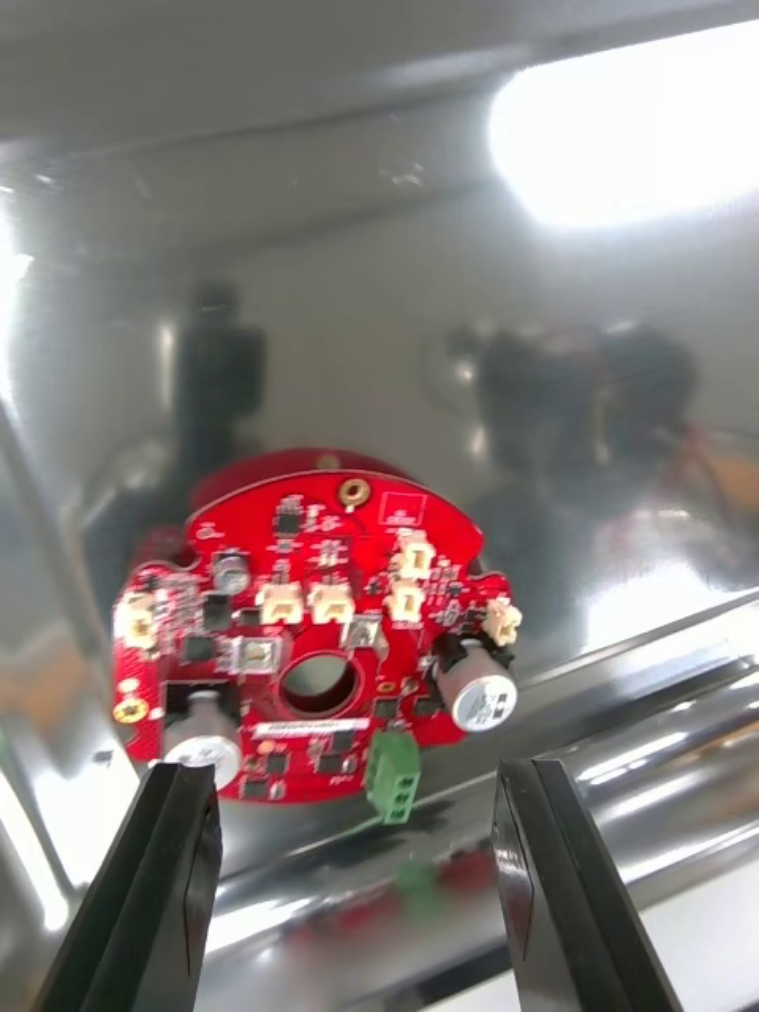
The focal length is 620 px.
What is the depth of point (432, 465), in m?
0.150
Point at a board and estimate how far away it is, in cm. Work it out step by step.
Location: (309, 634)
Endpoints: (117, 600), (513, 657)
Apparent size = √((513 − 117)² + (657 − 600)²) = 400 px
Real size ≈ 8.9 cm
Depth = focal length × real size / apparent size = 620 × 8.9 / 400 = 13.8 cm
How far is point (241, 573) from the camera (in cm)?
12.4
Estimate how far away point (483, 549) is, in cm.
15.7
